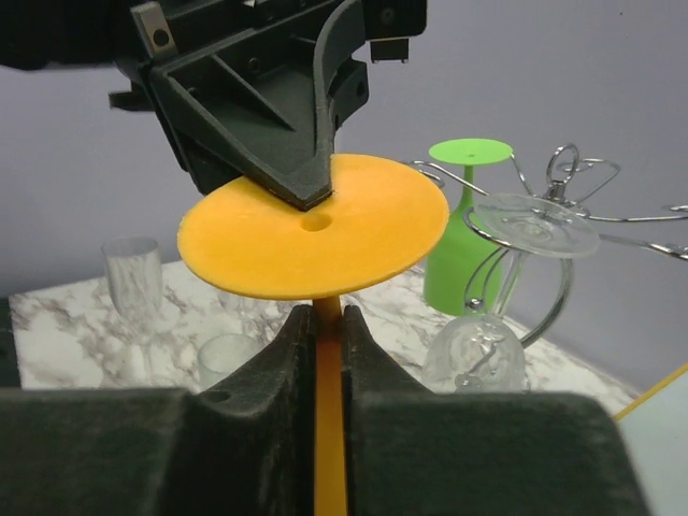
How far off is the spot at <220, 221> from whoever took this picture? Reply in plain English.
The distance from the camera to the spot at <220, 221> is 12.2 centimetres.

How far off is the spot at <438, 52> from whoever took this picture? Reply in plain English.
The distance from the camera to the spot at <438, 52> is 78.3 centimetres.

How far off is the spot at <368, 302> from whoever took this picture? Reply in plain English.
The distance from the camera to the spot at <368, 302> is 78.0 centimetres.

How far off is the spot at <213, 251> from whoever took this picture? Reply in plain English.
The distance from the camera to the spot at <213, 251> is 11.1 centimetres.

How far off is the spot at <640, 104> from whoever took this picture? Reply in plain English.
The distance from the camera to the spot at <640, 104> is 56.0 centimetres.

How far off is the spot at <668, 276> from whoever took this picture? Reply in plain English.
The distance from the camera to the spot at <668, 276> is 58.1 centimetres.

